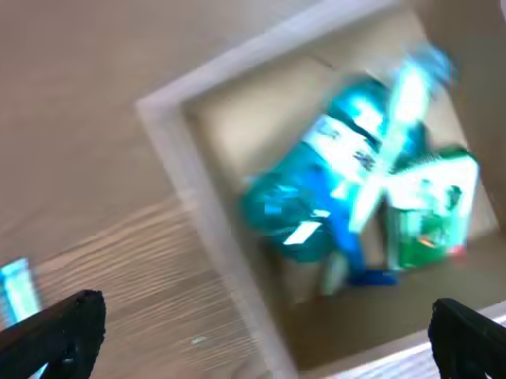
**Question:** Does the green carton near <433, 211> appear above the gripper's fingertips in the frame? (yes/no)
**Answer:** Yes.

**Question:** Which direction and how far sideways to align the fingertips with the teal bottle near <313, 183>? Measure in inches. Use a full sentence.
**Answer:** Measured left/right from the fingertips, the teal bottle near <313, 183> sits 1.3 in to the right.

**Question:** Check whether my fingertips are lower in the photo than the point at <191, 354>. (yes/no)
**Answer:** No.

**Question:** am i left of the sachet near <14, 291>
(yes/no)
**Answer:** no

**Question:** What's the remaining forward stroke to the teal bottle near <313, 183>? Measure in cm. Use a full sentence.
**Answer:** The forward offset of the teal bottle near <313, 183> from the gripper's fingertips along the tool axis is 14.8 cm.

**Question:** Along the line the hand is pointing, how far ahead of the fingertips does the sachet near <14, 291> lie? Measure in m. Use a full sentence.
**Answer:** Depth-wise, along the approach, the sachet near <14, 291> lies in front of the fingers by 0.175 m.

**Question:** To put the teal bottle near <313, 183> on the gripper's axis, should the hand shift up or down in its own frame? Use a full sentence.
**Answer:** In the gripper frame, the vertical direction toward the teal bottle near <313, 183> is down.

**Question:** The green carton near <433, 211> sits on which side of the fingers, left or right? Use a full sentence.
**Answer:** The lateral correction needed for the green carton near <433, 211> is to the right.

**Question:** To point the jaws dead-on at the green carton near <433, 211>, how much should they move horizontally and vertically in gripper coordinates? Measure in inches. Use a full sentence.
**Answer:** To center the green carton near <433, 211> on the tool axis, the gripper moves 4.4 in to the right and 1.6 in down.

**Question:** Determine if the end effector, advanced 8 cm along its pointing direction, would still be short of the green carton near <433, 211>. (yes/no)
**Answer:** yes

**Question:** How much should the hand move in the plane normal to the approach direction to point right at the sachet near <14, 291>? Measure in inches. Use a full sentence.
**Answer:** To center the sachet near <14, 291> on the tool axis, the gripper moves 9.4 in to the left and 6.1 in down.

